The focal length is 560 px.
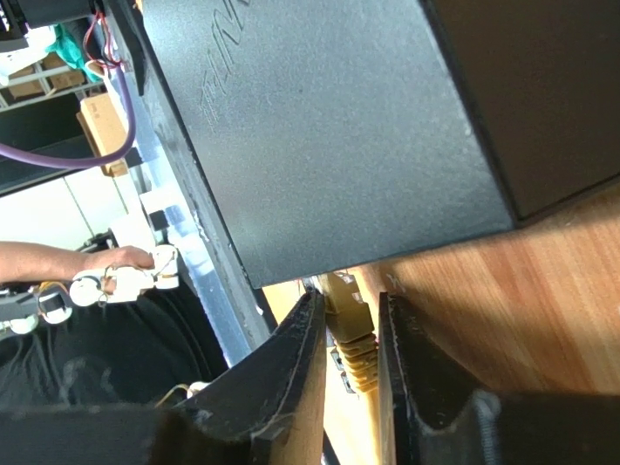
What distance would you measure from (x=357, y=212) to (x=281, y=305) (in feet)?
0.77

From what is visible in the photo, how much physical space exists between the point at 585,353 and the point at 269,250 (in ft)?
0.27

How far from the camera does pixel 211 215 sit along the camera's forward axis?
428mm

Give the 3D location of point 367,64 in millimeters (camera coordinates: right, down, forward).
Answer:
(6, -18, 60)

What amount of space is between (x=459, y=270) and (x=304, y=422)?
0.148 feet

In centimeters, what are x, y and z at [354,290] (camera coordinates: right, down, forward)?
(1.2, 1.5, 14.5)

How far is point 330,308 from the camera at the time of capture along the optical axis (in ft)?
0.47

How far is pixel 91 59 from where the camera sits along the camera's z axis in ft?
2.74

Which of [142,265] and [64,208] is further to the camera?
[64,208]

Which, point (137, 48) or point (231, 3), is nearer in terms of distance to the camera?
point (231, 3)

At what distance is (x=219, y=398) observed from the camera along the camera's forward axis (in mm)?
81

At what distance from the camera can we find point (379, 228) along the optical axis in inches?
2.89

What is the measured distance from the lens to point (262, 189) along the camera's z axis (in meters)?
0.13

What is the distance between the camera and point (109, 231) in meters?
1.17

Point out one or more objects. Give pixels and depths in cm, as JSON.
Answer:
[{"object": "switch", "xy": [351, 99], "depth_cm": 6.7}, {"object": "yellow plug", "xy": [353, 347], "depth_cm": 14.2}]

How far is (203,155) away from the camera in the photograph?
18.5 cm

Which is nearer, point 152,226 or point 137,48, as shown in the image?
point 137,48

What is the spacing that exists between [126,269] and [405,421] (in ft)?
3.19
